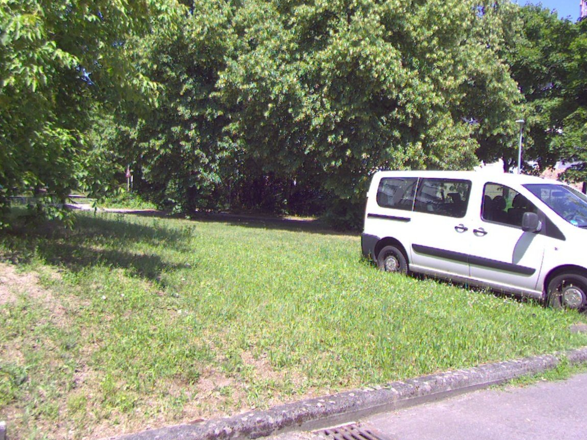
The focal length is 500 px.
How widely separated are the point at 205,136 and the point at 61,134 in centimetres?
1426

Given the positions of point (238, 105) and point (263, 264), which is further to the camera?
point (238, 105)

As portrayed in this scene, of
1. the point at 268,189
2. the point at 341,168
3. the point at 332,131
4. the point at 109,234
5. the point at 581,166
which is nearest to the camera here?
the point at 109,234

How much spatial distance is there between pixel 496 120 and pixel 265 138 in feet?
34.7

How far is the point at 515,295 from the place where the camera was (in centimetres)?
696

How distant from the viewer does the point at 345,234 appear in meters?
15.9

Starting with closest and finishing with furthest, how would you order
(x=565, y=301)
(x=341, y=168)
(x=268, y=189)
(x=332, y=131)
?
(x=565, y=301), (x=332, y=131), (x=341, y=168), (x=268, y=189)

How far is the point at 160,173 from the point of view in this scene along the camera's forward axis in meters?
21.9

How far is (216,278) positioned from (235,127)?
14.0 meters

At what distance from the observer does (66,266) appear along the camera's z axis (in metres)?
4.96

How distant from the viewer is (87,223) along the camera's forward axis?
8220mm

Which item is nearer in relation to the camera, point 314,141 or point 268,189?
point 314,141

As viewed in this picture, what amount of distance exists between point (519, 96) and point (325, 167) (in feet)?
43.1

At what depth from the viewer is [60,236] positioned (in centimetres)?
654

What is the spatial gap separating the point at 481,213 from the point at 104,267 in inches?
220

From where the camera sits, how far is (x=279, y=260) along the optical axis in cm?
799

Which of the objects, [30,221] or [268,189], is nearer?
[30,221]

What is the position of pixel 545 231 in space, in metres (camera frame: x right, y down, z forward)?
(3.24, 0.13, 6.85)

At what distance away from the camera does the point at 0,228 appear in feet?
19.9

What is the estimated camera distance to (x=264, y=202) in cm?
3612

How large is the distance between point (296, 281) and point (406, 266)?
293cm

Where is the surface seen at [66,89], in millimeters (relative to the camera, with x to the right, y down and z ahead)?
(-3716, -2050, 7910)

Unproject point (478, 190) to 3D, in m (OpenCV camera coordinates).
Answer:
(2.76, -0.43, 7.89)
